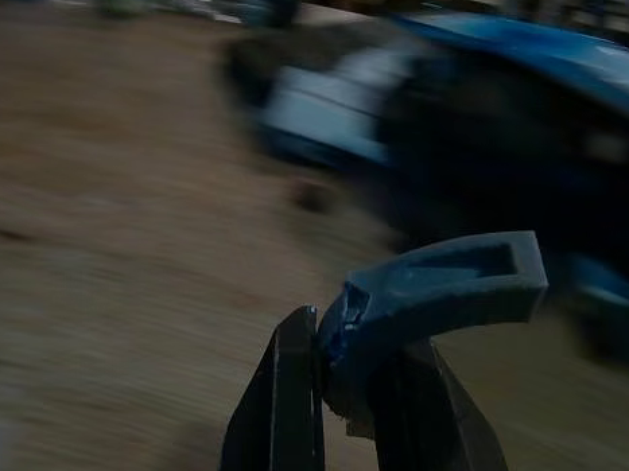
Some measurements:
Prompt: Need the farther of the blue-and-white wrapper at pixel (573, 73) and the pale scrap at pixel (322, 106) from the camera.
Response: pale scrap

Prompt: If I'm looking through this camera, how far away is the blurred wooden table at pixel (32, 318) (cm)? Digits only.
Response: 18.1

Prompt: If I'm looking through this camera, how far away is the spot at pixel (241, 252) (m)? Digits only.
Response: 0.230

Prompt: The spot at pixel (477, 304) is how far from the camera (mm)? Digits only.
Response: 75

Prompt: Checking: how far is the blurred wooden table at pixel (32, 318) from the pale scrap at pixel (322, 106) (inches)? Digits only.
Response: 7.4

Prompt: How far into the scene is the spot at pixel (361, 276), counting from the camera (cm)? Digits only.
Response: 8.8

